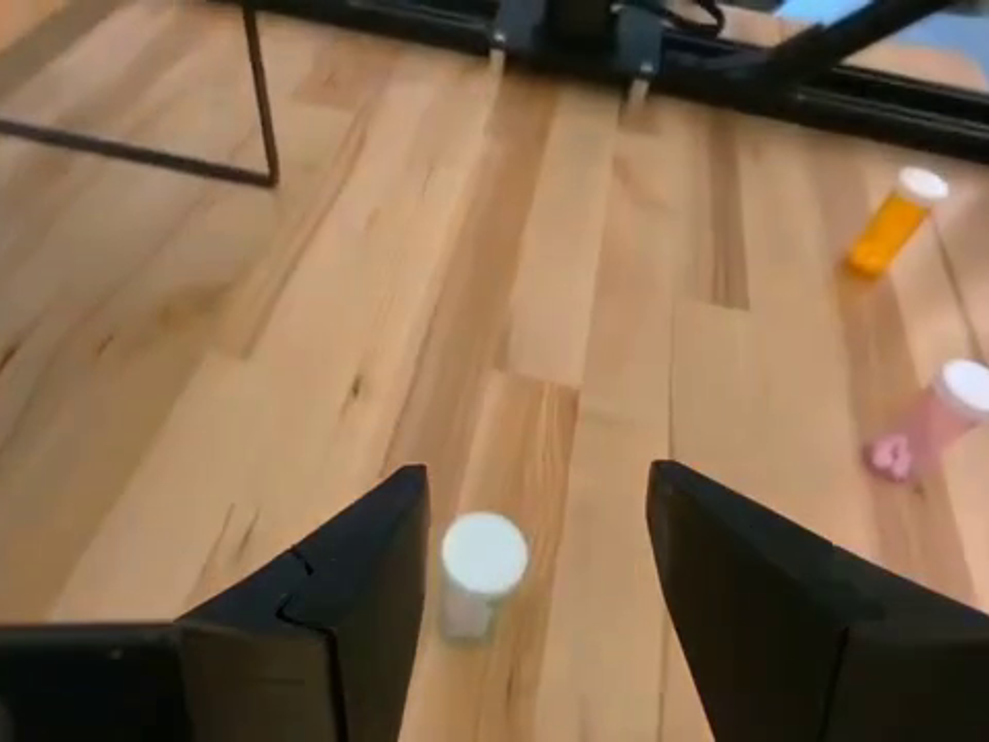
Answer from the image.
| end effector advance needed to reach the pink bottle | 6.0 inches |
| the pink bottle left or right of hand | right |
